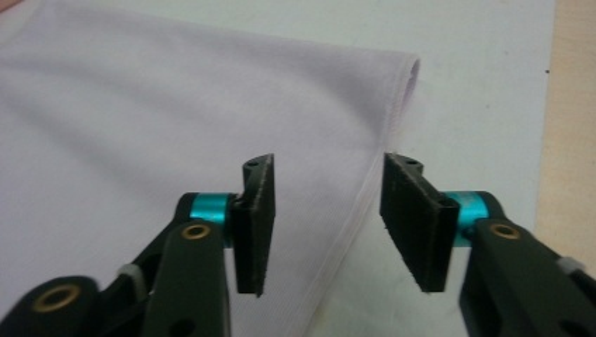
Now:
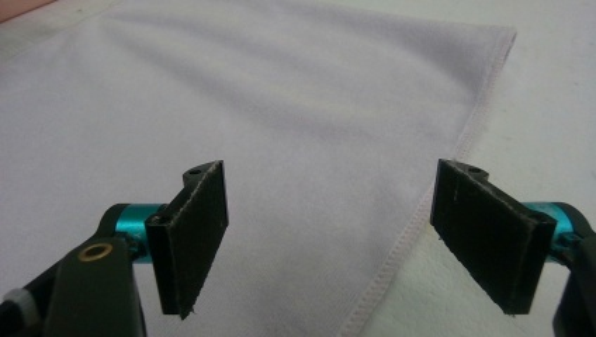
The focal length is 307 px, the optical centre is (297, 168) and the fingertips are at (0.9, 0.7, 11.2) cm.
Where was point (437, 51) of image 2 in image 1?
[341, 83]
